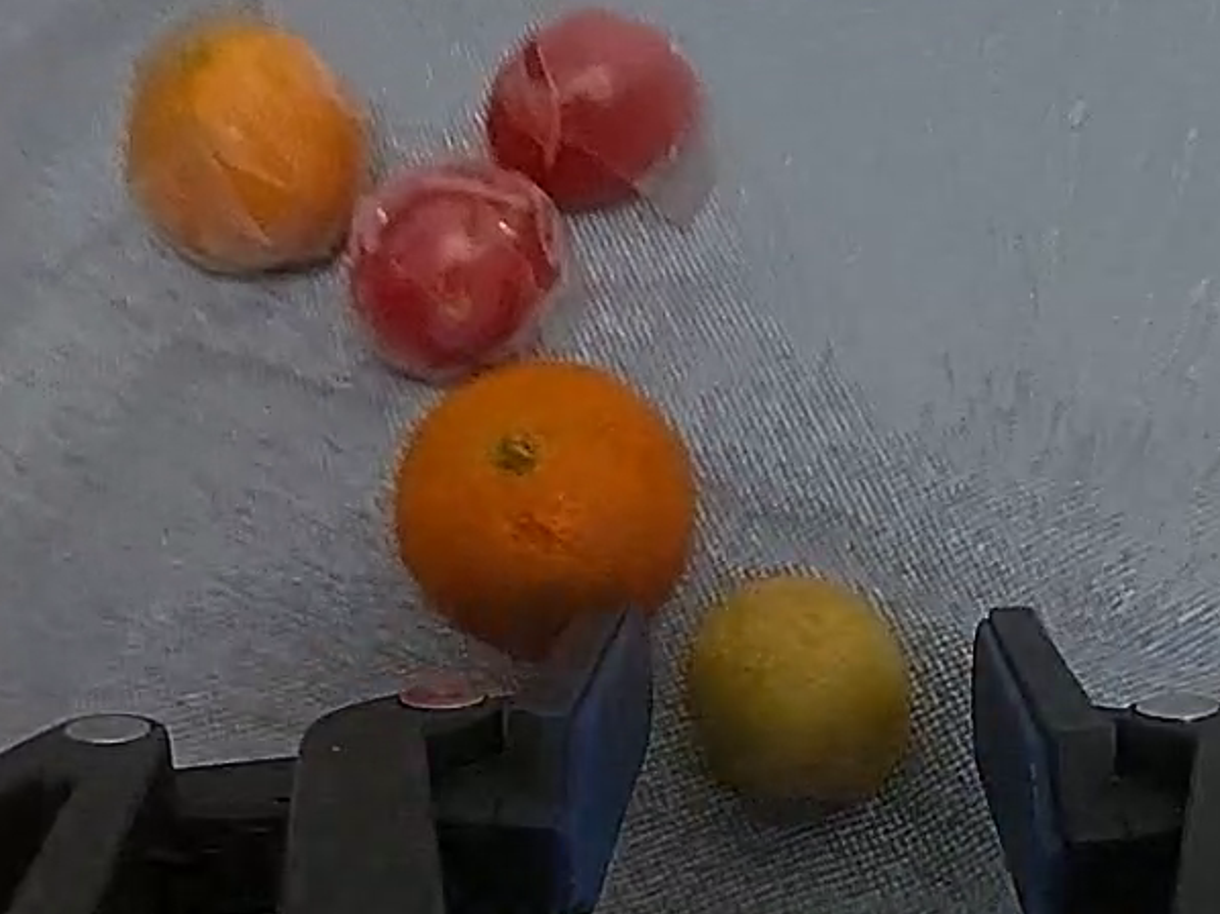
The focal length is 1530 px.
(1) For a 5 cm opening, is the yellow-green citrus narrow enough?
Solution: yes
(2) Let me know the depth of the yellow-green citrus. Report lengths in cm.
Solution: 17.1
